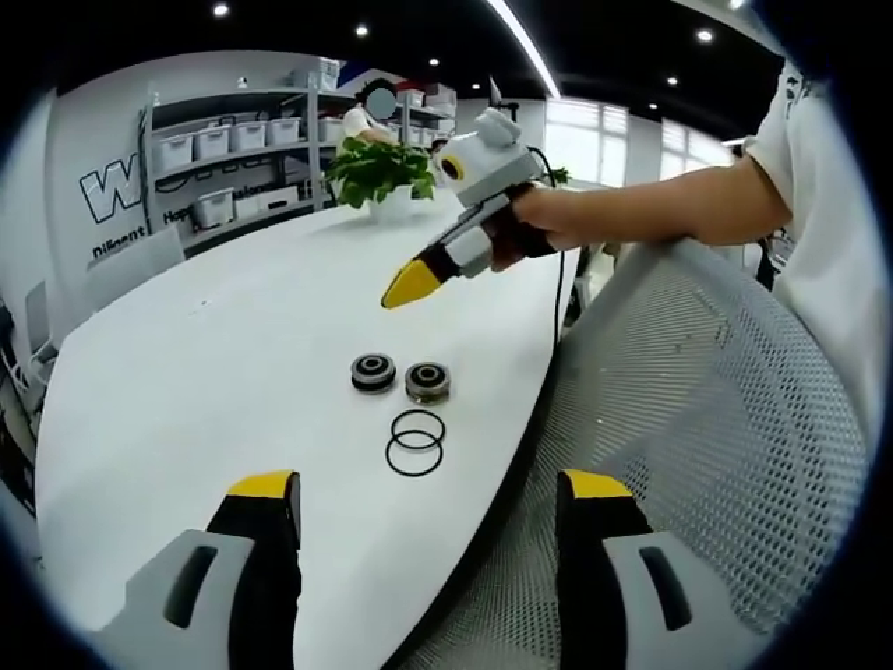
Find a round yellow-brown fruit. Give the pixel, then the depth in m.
Not in view.
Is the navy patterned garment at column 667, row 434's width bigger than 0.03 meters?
No navy patterned garment in view.
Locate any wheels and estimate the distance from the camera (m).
column 374, row 371, 0.27 meters
